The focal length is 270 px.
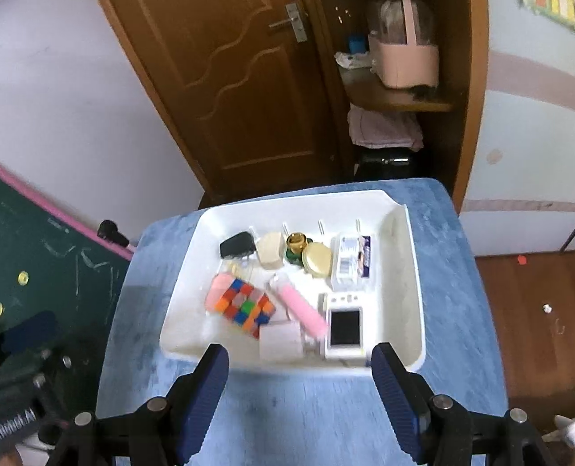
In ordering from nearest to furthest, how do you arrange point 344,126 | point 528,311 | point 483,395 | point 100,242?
point 483,395 < point 100,242 < point 528,311 < point 344,126

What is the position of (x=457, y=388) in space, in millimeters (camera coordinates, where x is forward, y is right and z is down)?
(241, 203, 177)

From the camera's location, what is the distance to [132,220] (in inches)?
40.98

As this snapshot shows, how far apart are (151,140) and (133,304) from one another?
39.42 inches

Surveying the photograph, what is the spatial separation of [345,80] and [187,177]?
1.035m

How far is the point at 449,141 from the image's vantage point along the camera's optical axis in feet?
2.230

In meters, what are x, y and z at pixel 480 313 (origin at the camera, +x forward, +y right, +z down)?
(0.288, 0.258, 0.098)

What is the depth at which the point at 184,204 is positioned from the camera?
4.718 feet

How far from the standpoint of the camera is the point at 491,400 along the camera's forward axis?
213mm

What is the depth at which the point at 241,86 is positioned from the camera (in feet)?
3.718

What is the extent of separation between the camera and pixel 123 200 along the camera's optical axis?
99.2cm

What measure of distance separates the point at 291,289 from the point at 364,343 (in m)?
0.112

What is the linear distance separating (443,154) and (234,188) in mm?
1197

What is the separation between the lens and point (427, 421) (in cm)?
5.7

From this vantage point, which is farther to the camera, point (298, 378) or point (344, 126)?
point (344, 126)

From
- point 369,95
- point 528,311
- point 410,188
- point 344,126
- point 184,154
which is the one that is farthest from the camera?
point 184,154

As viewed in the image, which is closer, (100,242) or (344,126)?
(100,242)

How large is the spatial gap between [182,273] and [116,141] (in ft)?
3.092

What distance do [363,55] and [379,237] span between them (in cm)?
80.6

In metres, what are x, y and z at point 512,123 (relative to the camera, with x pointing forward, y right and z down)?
(0.516, 0.592, -0.332)

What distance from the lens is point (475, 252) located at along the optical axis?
96.8 centimetres

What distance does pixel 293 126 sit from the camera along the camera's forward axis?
129.5 centimetres
